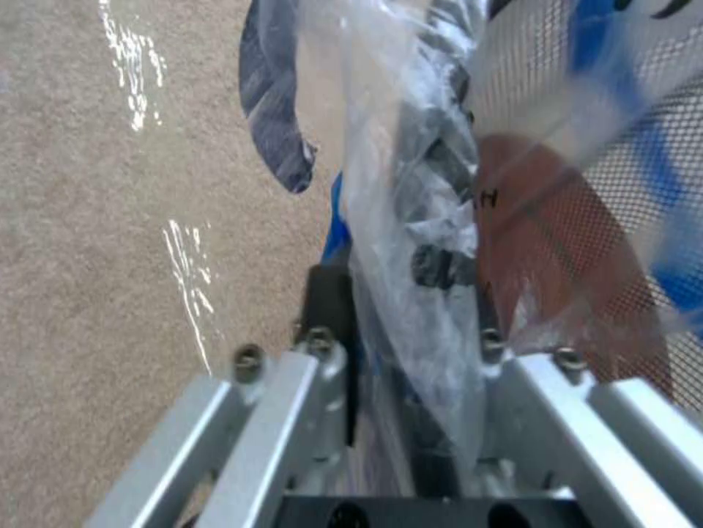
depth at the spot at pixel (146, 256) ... 285 millimetres.
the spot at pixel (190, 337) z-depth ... 282 millimetres.
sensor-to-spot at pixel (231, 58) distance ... 339 millimetres.
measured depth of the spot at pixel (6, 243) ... 263 millimetres.
